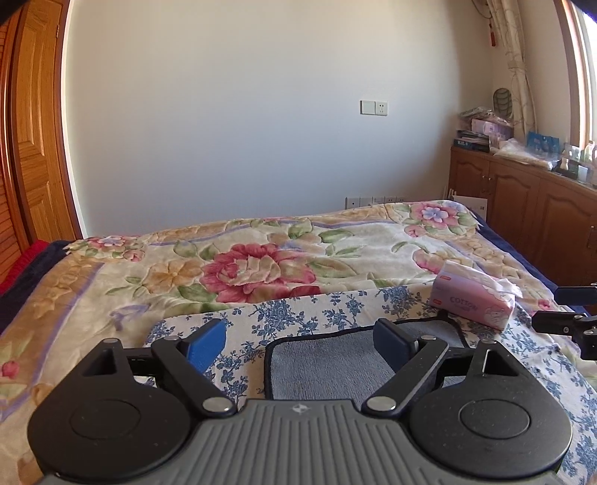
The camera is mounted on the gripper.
Q: Could you estimate how far the surface at (432, 51) is from the camera, in cm?
A: 125.3 cm
Q: Where in the image do you see the pink tissue pack, and how far from the camera (in cm)?
A: (474, 300), 39.0 cm
Q: Which one is more distant from the lens: the surface at (350, 213) or the surface at (270, 295)?
A: the surface at (350, 213)
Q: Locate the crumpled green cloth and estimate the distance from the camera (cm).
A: I can't answer that: there isn't a crumpled green cloth in the photo.
